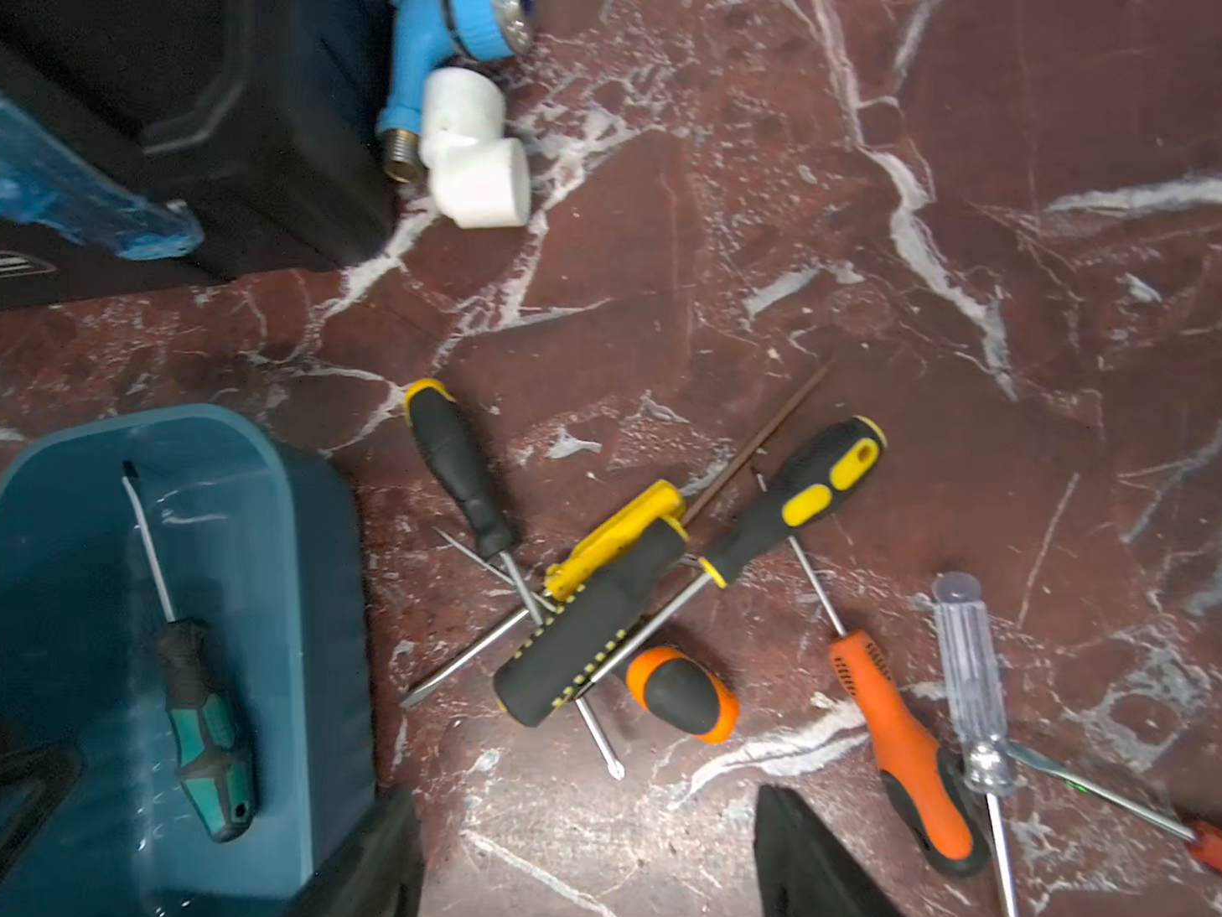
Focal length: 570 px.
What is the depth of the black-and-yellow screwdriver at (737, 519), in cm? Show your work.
Physical size ≈ 17.4 cm
Opposite edges: (498, 695), (871, 422)
Size in pixels = √((871 − 498)² + (695 − 422)²) = 462 px
Distance from the camera = focal length × physical size / size in pixels = 570 × 17.4 / 462 = 21.5 cm
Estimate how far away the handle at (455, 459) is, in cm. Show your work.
Physical size ≈ 8.4 cm
Opposite edges: (414, 384), (505, 551)
Size in pixels = √((505 − 414)² + (551 − 384)²) = 190 px
Distance from the camera = focal length × physical size / size in pixels = 570 × 8.4 / 190 = 25.2 cm
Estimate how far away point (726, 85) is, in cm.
26.2
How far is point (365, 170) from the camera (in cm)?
26.1
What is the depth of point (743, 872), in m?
0.235
